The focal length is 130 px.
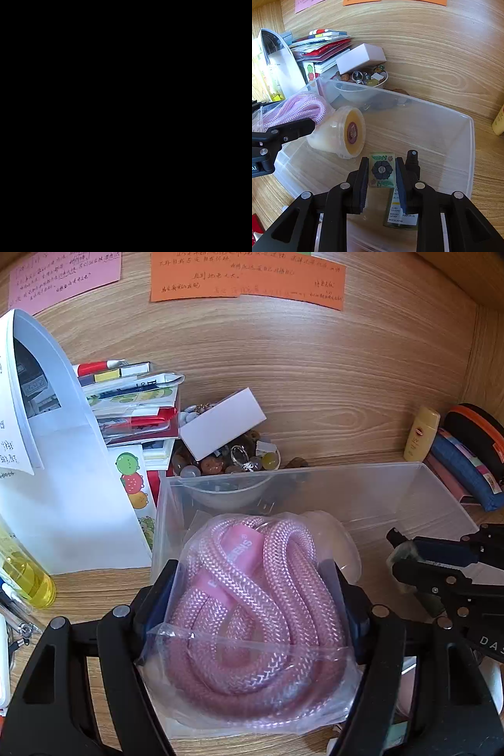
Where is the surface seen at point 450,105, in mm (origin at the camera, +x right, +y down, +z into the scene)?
(165, -49, 256)

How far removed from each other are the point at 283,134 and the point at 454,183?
0.21m

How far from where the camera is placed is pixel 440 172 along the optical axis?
15.8cm

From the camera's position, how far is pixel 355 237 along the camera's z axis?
10.7 centimetres

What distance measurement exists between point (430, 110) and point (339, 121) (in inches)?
4.28

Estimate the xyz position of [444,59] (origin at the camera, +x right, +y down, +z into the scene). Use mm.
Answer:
(126, -128, 197)

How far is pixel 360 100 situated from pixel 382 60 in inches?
3.92

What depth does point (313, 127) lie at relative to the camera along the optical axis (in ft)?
0.40

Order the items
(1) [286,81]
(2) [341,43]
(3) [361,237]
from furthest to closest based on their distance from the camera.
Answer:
(1) [286,81], (2) [341,43], (3) [361,237]

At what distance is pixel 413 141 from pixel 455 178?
8.7 cm

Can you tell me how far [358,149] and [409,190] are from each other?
109 mm

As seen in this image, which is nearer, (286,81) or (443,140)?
(443,140)

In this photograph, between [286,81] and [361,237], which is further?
[286,81]

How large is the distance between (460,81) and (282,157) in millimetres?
376

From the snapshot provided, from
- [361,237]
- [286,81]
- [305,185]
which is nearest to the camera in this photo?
[361,237]

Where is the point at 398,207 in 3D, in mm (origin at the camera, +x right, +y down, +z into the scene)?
(19, 74, 99)

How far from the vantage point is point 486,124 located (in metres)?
0.21

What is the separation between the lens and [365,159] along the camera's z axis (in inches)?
4.31

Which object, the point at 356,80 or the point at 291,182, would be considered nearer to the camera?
the point at 291,182

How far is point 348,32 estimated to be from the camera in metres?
0.23

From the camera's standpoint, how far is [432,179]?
0.15 metres

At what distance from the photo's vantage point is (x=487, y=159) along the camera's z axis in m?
0.16

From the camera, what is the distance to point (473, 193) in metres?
0.13
